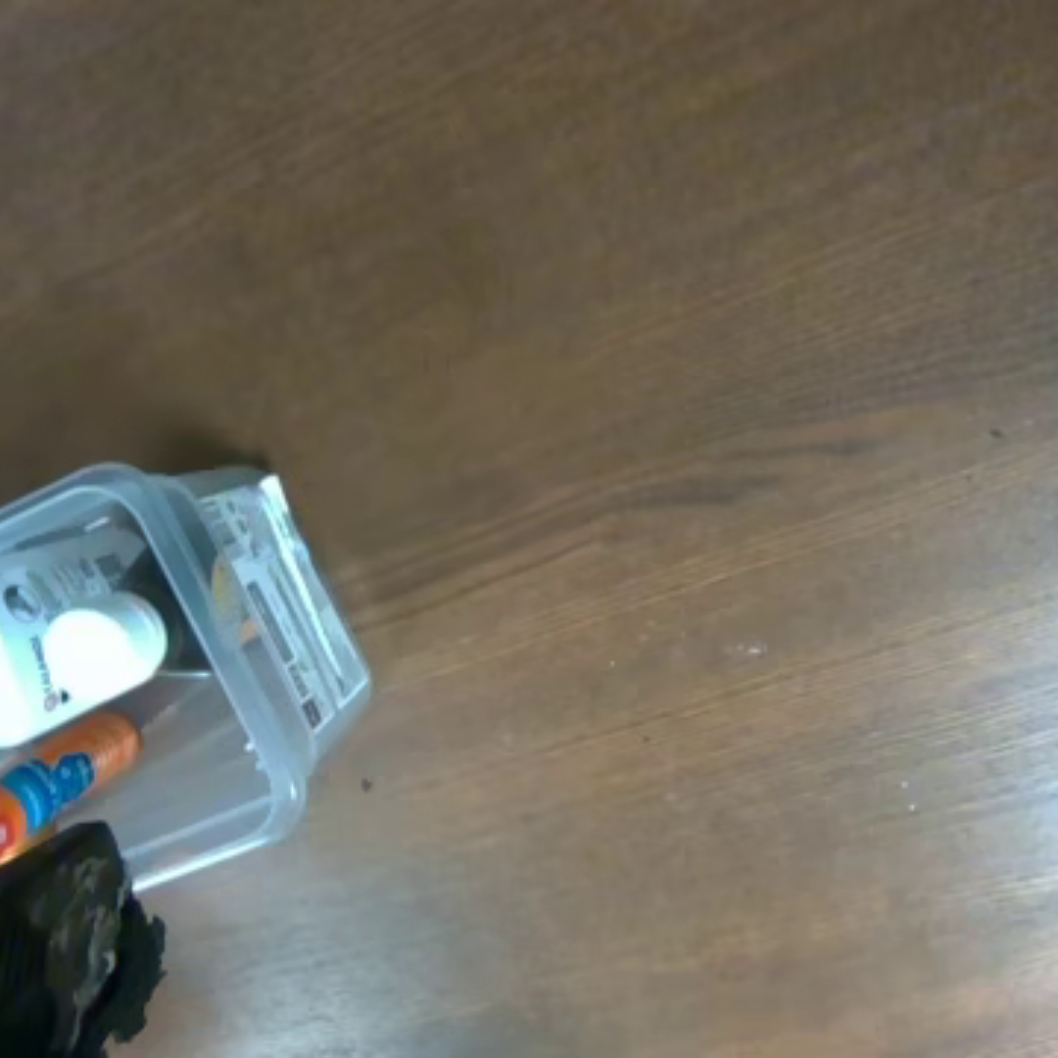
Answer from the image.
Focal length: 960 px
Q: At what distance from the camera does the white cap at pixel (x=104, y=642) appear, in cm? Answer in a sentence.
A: The white cap at pixel (x=104, y=642) appears at a camera distance of 28 cm.
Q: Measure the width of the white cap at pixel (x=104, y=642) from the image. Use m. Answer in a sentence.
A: Width-wise, the white cap at pixel (x=104, y=642) comes in at 0.03 m.
